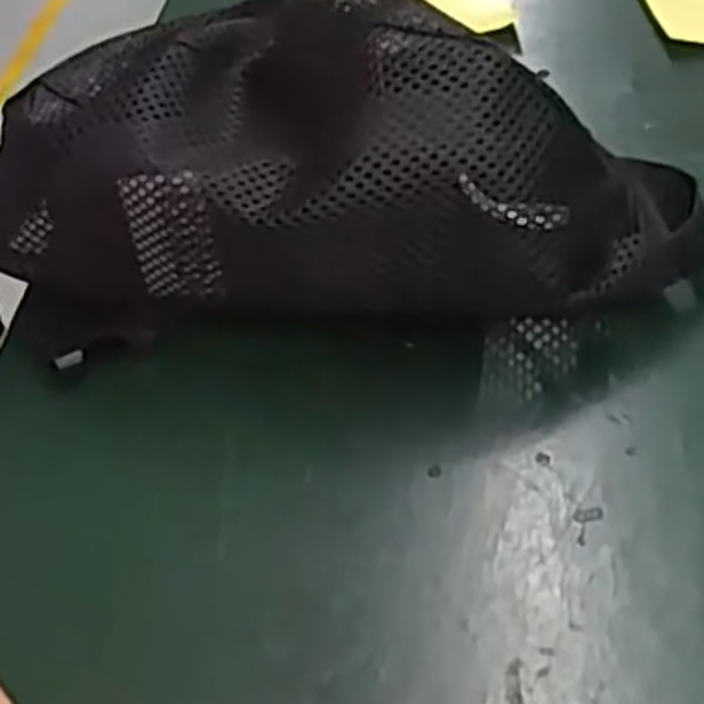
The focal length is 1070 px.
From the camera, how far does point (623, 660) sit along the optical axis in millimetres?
305

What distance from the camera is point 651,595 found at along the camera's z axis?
1.047ft

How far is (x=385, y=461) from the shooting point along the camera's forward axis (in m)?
0.360

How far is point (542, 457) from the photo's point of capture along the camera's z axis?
35.1cm

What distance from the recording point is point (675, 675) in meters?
0.303

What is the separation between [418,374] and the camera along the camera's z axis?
38.5cm

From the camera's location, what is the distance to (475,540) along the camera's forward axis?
33.3 cm

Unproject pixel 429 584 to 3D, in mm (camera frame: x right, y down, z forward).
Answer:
(22, 67, 322)

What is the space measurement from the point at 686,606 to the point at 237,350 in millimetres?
169

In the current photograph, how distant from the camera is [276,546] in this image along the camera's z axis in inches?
13.11

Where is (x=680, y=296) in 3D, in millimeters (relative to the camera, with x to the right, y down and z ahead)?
(118, -21, 397)

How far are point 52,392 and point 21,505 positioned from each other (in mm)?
50

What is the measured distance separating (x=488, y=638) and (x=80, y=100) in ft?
0.760

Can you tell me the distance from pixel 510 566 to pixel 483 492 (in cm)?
2.8

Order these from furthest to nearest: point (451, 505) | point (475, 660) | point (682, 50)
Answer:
point (682, 50) → point (451, 505) → point (475, 660)

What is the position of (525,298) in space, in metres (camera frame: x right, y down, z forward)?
(0.058, -0.018, 0.365)

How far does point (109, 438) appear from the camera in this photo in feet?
1.227

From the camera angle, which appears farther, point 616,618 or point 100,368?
point 100,368

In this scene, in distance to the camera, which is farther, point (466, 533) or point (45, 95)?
point (45, 95)

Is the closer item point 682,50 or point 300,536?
point 300,536

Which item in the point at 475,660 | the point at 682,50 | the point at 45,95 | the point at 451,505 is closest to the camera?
the point at 475,660

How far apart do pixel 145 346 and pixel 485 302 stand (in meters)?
0.125

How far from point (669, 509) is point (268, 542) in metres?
0.122
